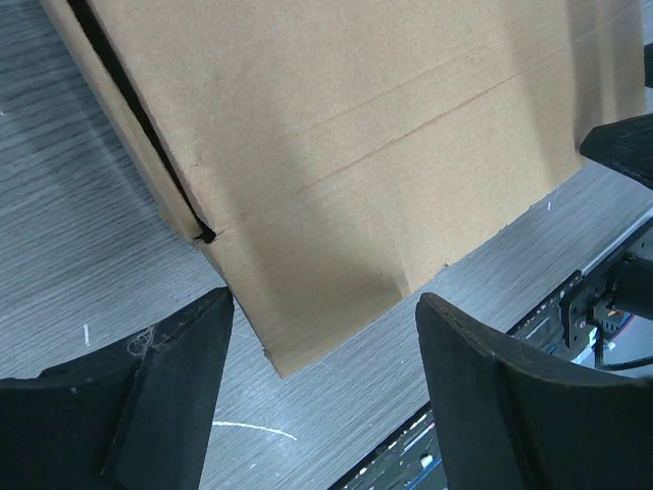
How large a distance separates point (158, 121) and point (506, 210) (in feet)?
0.465

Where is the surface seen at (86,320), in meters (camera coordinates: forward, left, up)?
(0.174, 0.106, -0.032)

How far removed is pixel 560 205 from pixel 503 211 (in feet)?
0.767

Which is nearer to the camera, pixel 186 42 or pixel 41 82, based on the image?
pixel 186 42

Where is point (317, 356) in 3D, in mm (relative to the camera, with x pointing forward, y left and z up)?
(139, 3, -38)

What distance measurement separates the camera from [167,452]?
8.9 cm

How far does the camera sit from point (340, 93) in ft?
0.411

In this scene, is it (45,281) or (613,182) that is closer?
(45,281)

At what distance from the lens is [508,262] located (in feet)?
1.115

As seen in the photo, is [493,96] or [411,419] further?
[411,419]

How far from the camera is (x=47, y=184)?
0.154m

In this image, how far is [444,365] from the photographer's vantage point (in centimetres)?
11.3

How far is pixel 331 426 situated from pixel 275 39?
0.246 metres

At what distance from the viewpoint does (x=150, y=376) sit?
0.264 ft

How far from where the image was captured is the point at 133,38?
3.79 inches

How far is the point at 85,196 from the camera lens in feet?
0.531

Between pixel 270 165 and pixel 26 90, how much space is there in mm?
101

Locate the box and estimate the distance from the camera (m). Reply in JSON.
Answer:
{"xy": [348, 153], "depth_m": 0.130}
